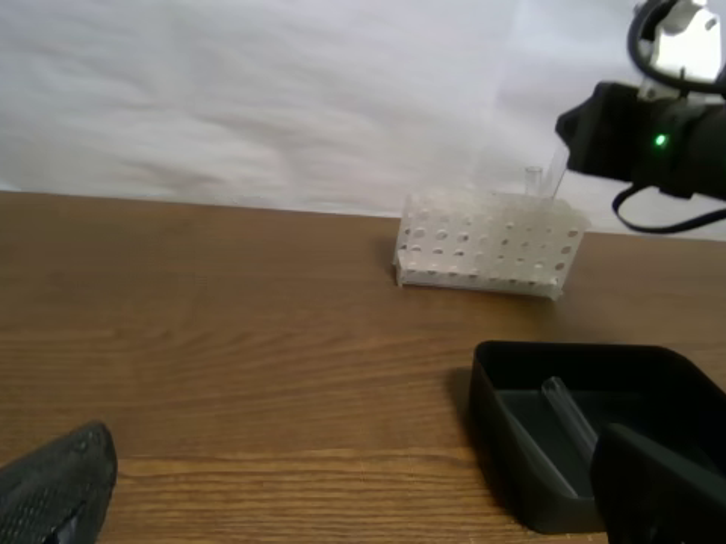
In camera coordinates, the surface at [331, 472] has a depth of 30 centimetres.
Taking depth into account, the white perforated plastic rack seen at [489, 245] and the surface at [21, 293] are 43 centimetres apart.
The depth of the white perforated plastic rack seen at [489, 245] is 49 centimetres.
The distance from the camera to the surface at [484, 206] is 49 centimetres.
